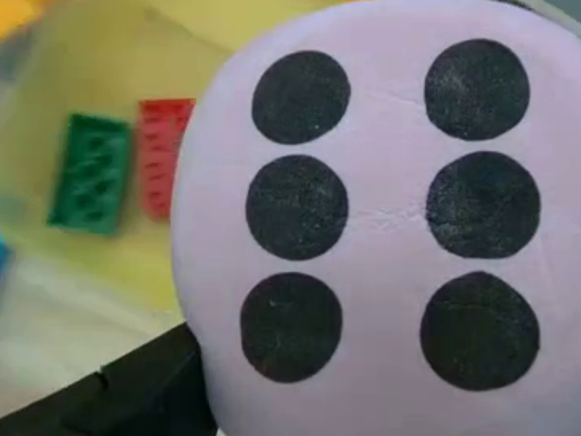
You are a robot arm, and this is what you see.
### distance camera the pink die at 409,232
approximately 0.079 metres

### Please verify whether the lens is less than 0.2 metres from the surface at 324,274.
yep

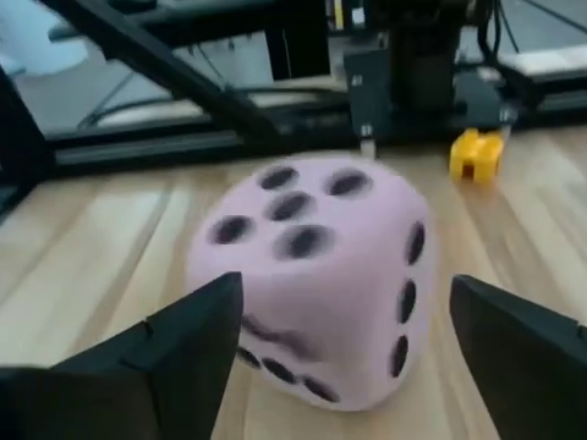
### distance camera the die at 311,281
approximately 0.114 metres

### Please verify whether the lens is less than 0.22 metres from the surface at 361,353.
yep

